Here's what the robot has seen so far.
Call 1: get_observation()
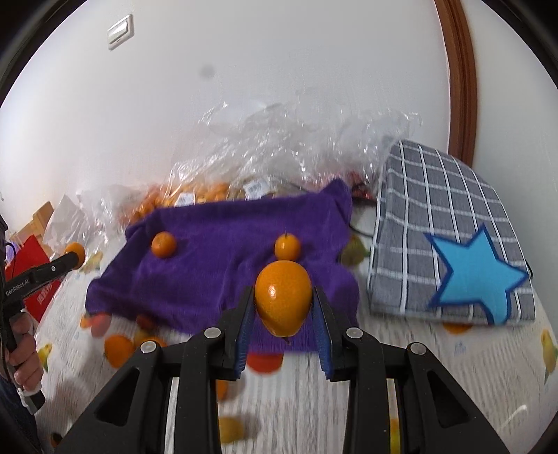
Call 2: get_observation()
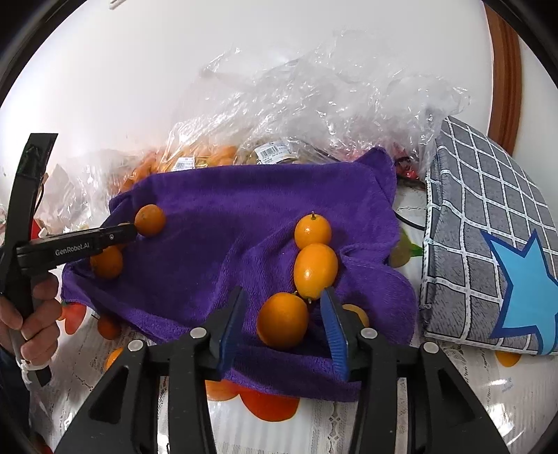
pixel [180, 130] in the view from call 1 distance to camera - 0.422 m
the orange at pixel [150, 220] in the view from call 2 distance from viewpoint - 0.217 m
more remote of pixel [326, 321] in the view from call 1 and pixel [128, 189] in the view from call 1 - Pixel [128, 189] in the view from call 1
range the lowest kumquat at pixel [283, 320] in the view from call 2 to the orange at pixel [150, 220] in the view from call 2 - 0.197 m
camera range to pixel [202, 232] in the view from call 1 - 0.341 m
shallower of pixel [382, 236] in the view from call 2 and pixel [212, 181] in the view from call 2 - Pixel [382, 236] in the view from call 2
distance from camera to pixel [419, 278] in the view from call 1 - 0.188 m
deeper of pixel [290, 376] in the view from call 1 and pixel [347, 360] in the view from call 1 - Pixel [290, 376] in the view from call 1
